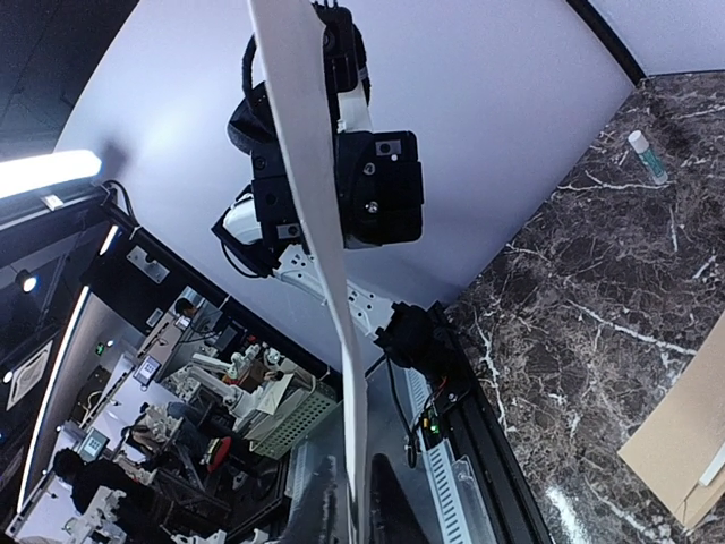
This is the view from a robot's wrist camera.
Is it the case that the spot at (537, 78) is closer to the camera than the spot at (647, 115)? no
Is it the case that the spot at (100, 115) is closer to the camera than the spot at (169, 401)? yes
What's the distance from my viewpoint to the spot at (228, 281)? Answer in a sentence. Measured from the camera, the spot at (228, 281) is 0.810 m away.
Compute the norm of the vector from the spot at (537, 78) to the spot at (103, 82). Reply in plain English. Straight-line distance, the spot at (537, 78) to the spot at (103, 82): 0.915 m.
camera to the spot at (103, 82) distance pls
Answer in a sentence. Looking through the camera, the spot at (103, 82) is about 0.649 m away.
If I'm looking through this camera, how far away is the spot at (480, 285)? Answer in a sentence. The photo places the spot at (480, 285) at a depth of 0.731 m.
